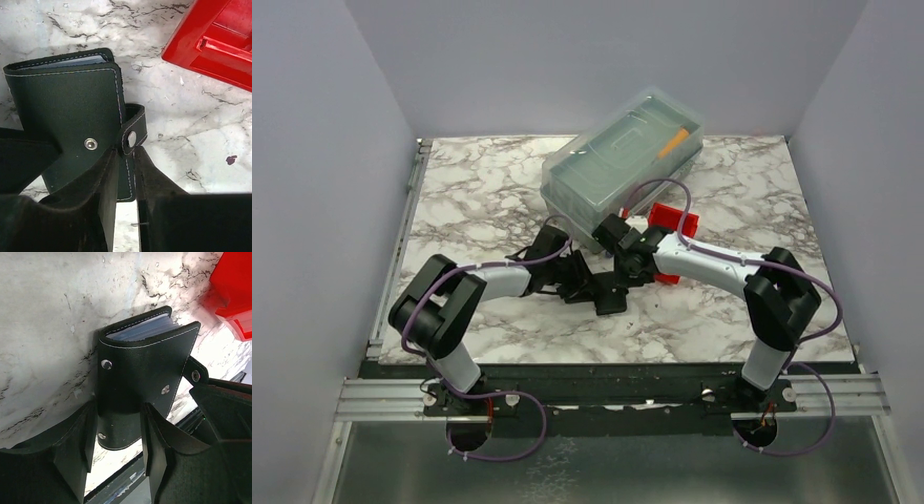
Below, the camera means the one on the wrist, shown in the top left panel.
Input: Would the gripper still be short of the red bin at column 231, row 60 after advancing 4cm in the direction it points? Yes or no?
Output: No.
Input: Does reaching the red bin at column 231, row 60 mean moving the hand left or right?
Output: Right.
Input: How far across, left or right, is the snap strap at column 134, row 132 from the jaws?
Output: Right: 0.5cm.
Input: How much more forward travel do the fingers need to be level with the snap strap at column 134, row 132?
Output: Approximately 1.4cm.
